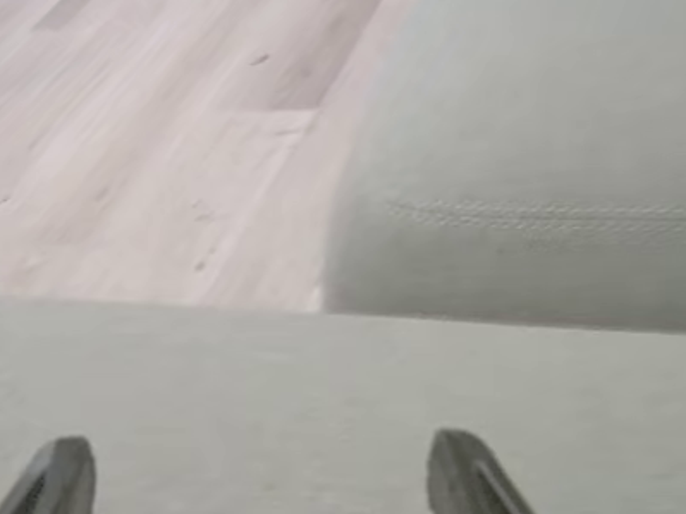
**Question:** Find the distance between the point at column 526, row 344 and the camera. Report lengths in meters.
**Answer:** 0.317m

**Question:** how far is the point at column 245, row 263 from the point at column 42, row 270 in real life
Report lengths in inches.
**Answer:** 11.2in

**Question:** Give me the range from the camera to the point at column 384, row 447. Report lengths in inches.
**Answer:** 11.2in

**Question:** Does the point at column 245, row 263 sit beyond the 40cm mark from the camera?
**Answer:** Yes

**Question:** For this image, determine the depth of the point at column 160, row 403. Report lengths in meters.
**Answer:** 0.325m

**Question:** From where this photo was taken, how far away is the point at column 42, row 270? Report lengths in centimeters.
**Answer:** 107.3cm

